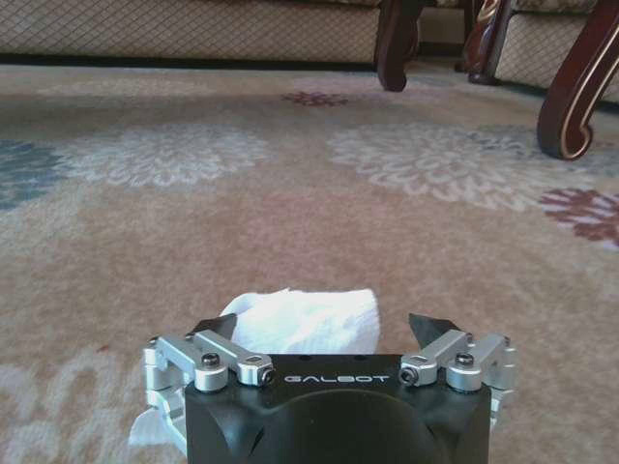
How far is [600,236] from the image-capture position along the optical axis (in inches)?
17.35

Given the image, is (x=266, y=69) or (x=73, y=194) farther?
(x=266, y=69)

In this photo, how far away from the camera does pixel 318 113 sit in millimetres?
916

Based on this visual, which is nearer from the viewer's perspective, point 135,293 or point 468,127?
point 135,293

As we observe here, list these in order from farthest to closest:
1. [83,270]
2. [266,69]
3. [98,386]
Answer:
[266,69] → [83,270] → [98,386]

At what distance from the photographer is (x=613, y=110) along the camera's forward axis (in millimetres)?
1129

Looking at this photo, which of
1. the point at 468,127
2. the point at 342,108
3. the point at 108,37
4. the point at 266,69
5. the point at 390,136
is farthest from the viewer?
the point at 266,69

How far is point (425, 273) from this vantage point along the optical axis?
35.9 cm

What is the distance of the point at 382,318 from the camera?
0.986 feet

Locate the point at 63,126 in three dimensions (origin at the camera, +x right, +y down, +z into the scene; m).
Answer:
(-0.464, -0.210, 0.723)

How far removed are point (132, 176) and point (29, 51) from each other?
1189mm

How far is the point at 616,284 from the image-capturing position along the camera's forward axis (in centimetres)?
35.8

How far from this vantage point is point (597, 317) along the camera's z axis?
315 mm

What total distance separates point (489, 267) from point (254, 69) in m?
1.44

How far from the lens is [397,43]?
1196 millimetres

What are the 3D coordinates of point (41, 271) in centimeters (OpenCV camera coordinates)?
(-23.2, 3.2, 33.0)

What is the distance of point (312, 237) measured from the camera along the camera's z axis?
1.327ft

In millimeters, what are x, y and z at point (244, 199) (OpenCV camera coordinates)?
(-76, -44, 478)

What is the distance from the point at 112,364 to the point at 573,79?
2.576ft

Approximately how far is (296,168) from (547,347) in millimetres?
403

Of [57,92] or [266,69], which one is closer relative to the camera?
[57,92]

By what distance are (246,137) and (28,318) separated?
500mm

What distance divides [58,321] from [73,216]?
179 millimetres
